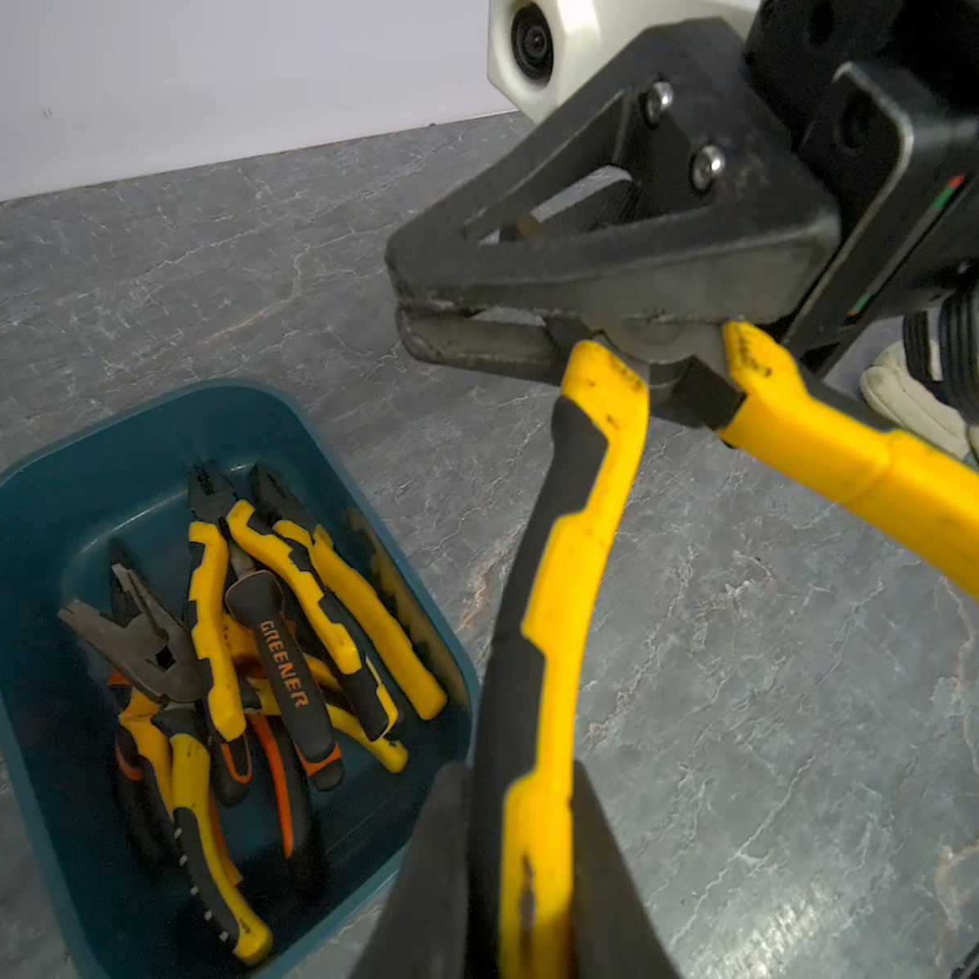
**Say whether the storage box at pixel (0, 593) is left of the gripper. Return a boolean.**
true

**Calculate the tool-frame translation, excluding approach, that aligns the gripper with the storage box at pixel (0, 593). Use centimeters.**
22.7 centimeters to the left, 6.8 centimeters down

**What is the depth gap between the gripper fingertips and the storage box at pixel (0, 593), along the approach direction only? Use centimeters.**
14.0 centimeters

